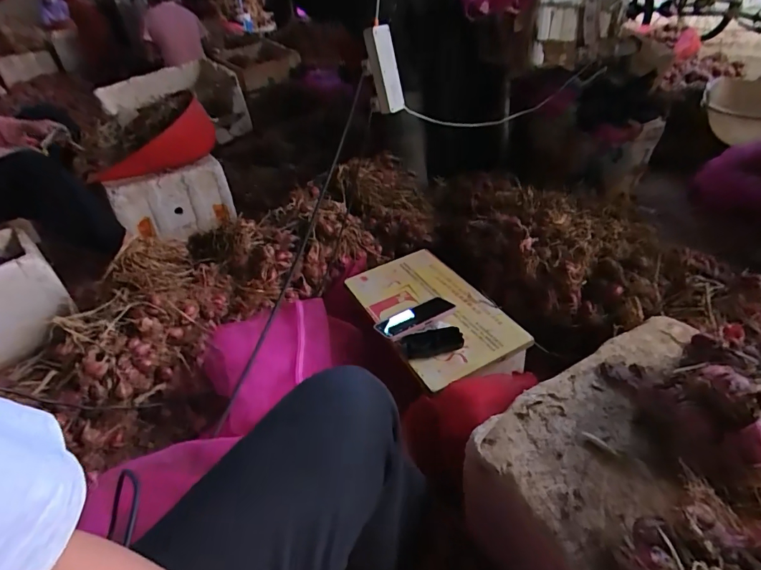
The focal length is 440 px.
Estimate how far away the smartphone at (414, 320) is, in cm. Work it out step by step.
Opposite edges: (380, 333), (448, 301)
True size across the line of sight: about 15.6 cm
Apparent size = sqrt((448 - 380)^2 + (333 - 301)^2) = 75 px
Depth = focal length * true size / apparent size = 440 * 15.6 / 75 = 91.5 cm
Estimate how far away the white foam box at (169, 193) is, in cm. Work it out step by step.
Opposite edges: (116, 217), (229, 187)
True size across the line of sight: about 43.2 cm
Apparent size = sqrt((229 - 116)^2 + (217 - 187)^2) = 117 px
Depth = focal length * true size / apparent size = 440 * 43.2 / 117 = 162.5 cm
